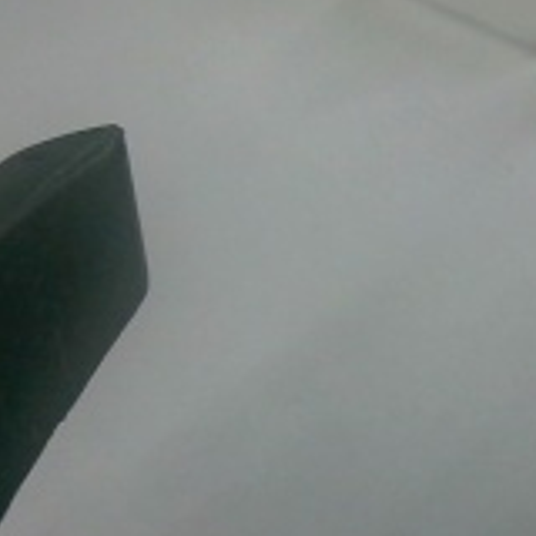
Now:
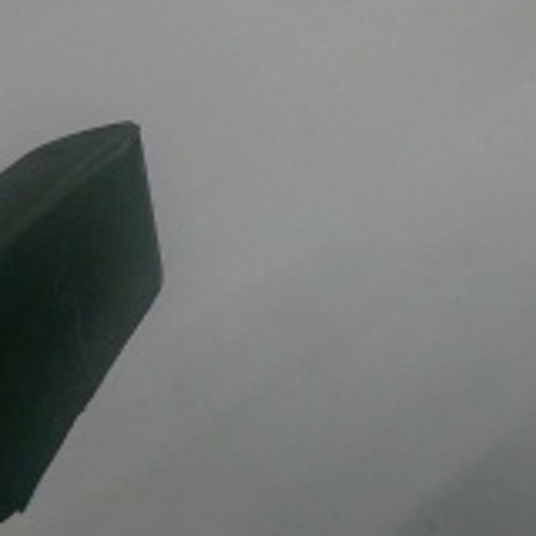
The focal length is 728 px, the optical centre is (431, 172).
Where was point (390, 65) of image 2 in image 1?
[381, 160]
